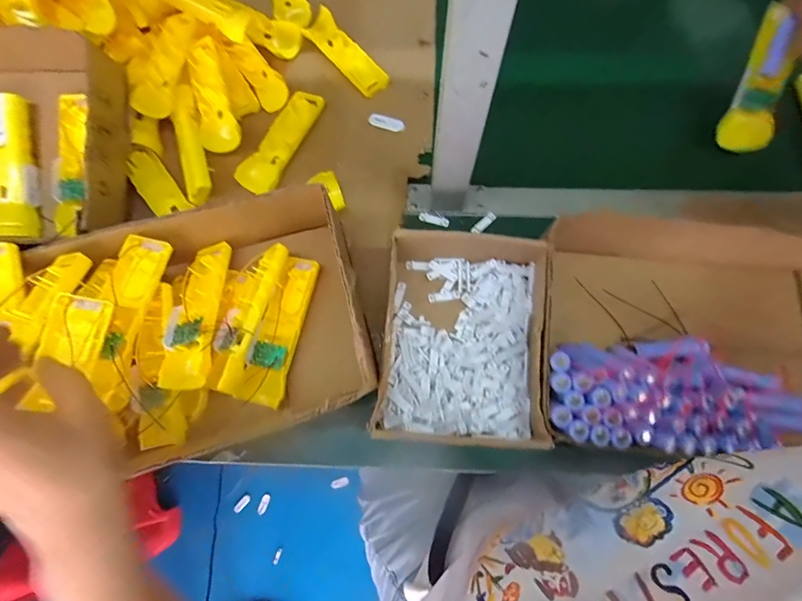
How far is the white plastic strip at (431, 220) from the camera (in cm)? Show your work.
Edges: (418, 215), (449, 223)
Physical size: about 4.1 cm
Size in pixels = sqrt((449 - 418)^2 + (223 - 215)^2) = 32 px
Focal length: about 380 px
Depth = focal length * physical size / size in pixels = 380 * 4.1 / 32 = 48.7 cm
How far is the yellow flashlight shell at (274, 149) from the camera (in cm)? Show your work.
Edges: (319, 96), (247, 190)
Physical size: about 15.5 cm
Size in pixels = sqrt((319 - 247)^2 + (190 - 96)^2) = 118 px
Depth = focal length * physical size / size in pixels = 380 * 15.5 / 118 = 49.9 cm
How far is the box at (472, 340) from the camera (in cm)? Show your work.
Edges: (462, 232), (462, 446)
Physical size: about 22.6 cm
Size in pixels = 446 - 232 = 214 px
Depth = focal length * physical size / size in pixels = 380 * 22.6 / 214 = 40.1 cm
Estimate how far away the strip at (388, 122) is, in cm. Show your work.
Edges: (368, 118), (405, 128)
Physical size: about 5.3 cm
Size in pixels = sqrt((405 - 368)^2 + (128 - 118)^2) = 38 px
Depth = focal length * physical size / size in pixels = 380 * 5.3 / 38 = 53.0 cm
